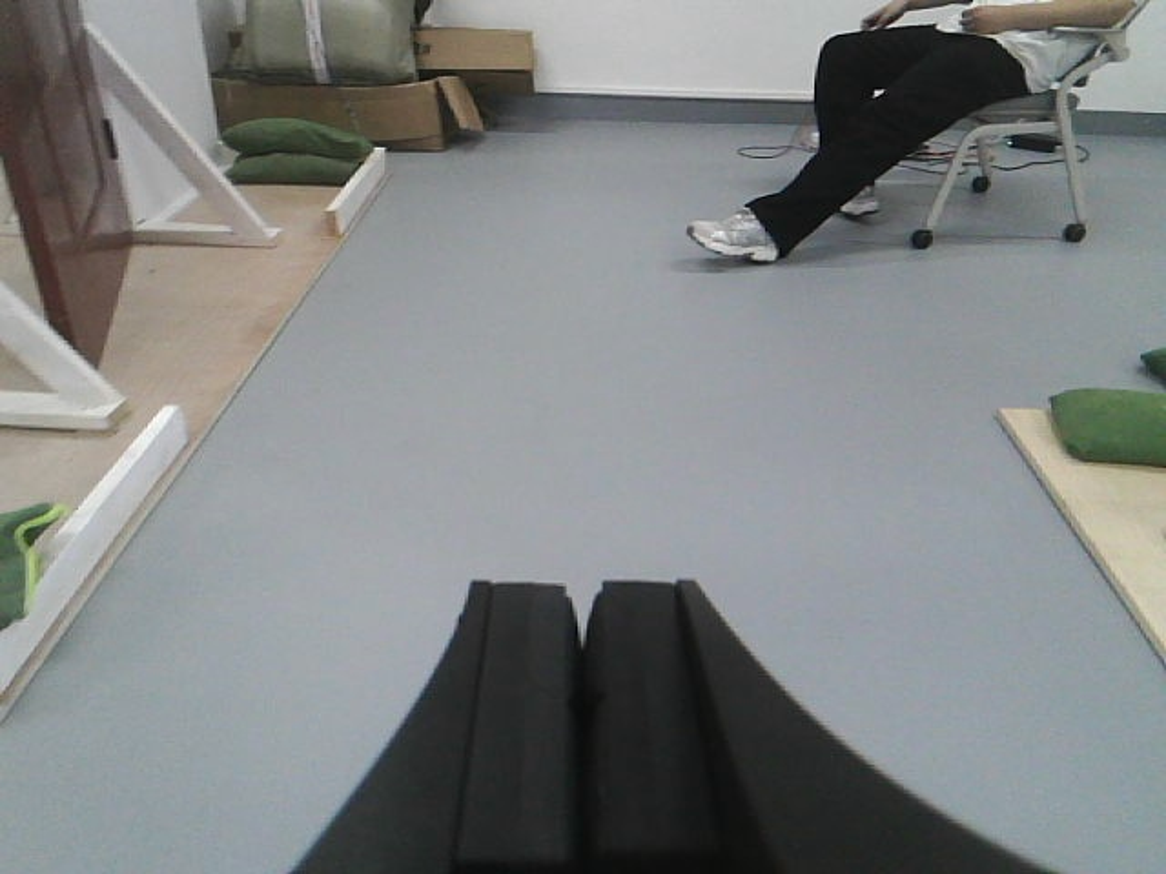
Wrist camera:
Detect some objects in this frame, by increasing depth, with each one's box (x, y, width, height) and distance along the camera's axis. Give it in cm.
1. green sandbag: [0, 503, 66, 125], 121.2 cm
2. white wooden frame: [0, 406, 188, 313], 135.2 cm
3. plywood board: [998, 410, 168, 251], 159.0 cm
4. green sandbag: [1051, 388, 115, 78], 172.8 cm
5. white wooden frame: [0, 282, 126, 148], 174.2 cm
6. brown wooden door: [0, 0, 131, 364], 185.7 cm
7. green sandbag: [1140, 348, 26, 33], 205.2 cm
8. plywood board: [0, 186, 341, 431], 215.9 cm
9. white wooden frame: [86, 24, 195, 224], 253.9 cm
10. white office chair: [911, 0, 237, 249], 259.8 cm
11. green sandbag: [222, 117, 151, 43], 298.7 cm
12. green sandbag: [226, 153, 133, 33], 300.7 cm
13. cardboard box: [211, 76, 274, 75], 339.3 cm
14. cardboard box: [414, 25, 122, 70], 355.0 cm

